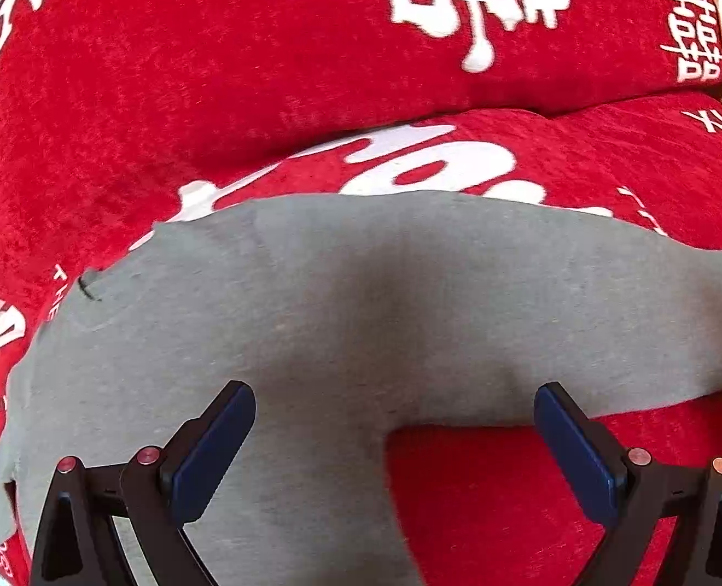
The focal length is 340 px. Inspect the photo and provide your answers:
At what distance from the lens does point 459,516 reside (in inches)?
4.65

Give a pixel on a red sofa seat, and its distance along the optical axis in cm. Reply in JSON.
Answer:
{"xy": [637, 160], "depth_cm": 23.2}

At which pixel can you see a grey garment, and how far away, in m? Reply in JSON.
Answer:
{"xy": [336, 308], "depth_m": 0.181}

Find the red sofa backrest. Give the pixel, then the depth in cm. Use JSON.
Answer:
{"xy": [227, 51], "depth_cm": 19.1}

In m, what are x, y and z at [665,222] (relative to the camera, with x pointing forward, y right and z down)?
(0.199, 0.263, -0.061)

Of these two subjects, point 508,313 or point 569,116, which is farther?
point 569,116

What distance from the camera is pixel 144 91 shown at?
19.4cm

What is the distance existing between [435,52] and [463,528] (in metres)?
0.315

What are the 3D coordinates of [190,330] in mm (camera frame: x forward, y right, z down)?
(201, -113, 25)

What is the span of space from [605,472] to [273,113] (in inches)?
11.36

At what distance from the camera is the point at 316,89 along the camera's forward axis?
0.754 ft

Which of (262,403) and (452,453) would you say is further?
(262,403)

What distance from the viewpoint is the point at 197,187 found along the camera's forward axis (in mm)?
301

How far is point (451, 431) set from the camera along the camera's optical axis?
0.451 feet

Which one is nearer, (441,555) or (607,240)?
(441,555)

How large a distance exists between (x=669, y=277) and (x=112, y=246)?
51.2 cm

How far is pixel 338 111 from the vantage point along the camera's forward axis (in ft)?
0.824

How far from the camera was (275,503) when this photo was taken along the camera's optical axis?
0.133m

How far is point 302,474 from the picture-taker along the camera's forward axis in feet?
0.452

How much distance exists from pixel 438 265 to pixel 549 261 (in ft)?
0.212
